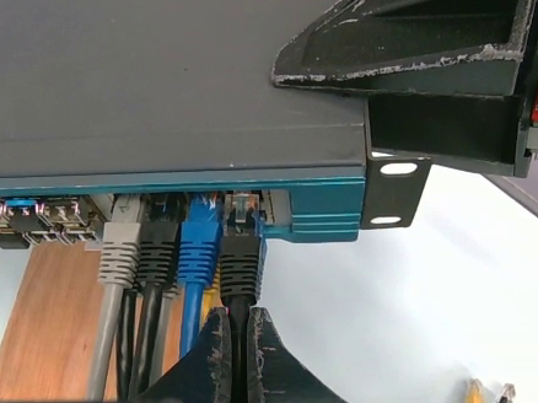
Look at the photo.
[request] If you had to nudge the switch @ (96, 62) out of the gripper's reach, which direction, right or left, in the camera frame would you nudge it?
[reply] left
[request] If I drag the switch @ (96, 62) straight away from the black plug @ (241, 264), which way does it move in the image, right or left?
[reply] left
